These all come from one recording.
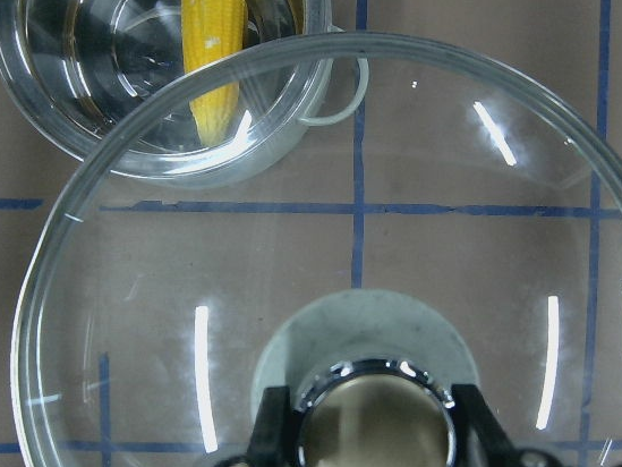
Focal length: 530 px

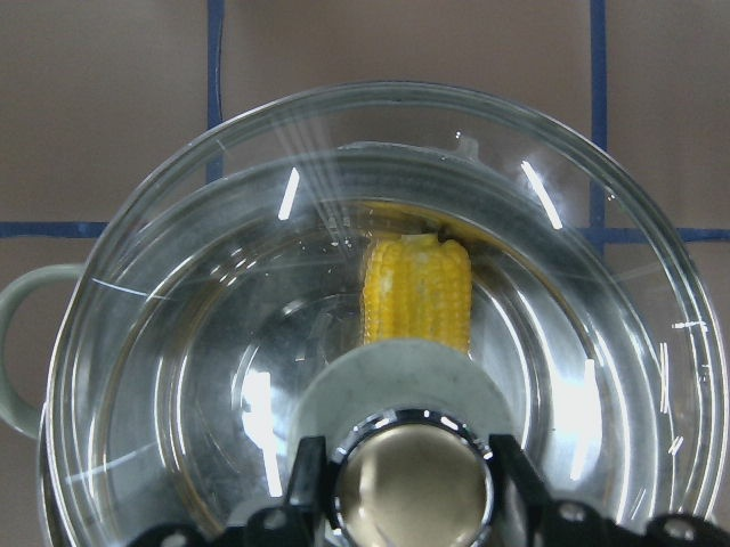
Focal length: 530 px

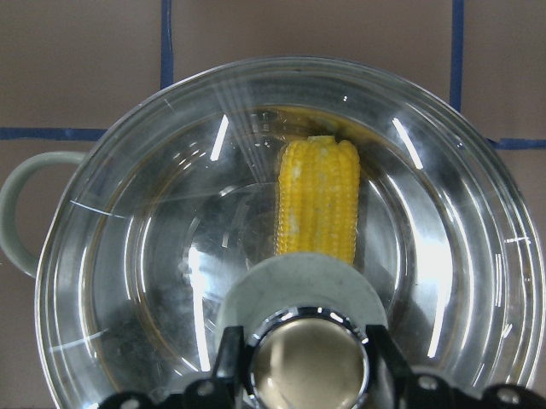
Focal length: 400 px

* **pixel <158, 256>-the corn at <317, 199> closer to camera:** corn at <317, 199>
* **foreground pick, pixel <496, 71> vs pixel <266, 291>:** pixel <266, 291>
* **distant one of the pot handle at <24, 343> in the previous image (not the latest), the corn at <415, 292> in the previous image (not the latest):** pot handle
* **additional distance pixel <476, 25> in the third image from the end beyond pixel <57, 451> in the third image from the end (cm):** 29
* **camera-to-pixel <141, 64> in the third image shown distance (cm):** 32
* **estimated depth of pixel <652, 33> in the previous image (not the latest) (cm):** 33
